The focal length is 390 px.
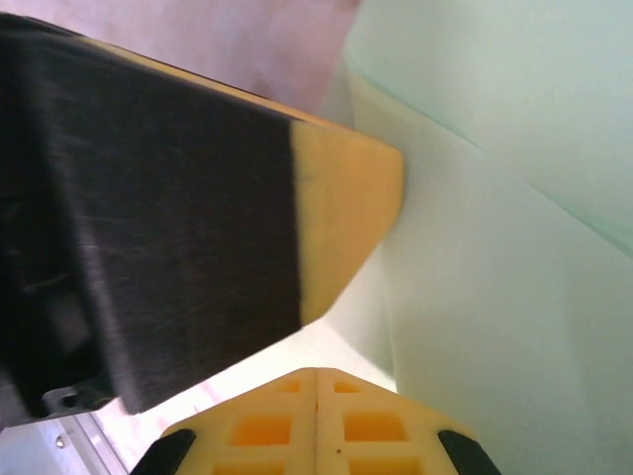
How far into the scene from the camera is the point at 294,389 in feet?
0.264

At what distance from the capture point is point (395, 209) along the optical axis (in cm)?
8.7

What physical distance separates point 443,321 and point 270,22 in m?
0.090

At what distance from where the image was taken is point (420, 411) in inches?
2.72

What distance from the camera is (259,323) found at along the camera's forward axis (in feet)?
0.205

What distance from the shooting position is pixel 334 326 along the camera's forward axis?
0.113 m

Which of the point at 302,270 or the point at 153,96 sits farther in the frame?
the point at 302,270

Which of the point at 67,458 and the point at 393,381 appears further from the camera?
the point at 67,458

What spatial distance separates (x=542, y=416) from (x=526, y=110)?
64 mm

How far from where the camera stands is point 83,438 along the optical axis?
272 millimetres

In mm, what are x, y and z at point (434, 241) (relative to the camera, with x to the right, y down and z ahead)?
(27, 0, 89)

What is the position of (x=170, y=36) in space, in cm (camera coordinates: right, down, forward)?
(-5.0, -7.0, 13.2)

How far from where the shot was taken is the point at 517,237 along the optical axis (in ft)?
0.258

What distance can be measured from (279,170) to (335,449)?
0.138 feet

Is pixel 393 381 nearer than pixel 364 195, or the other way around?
pixel 364 195

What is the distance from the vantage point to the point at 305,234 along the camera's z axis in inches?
2.42
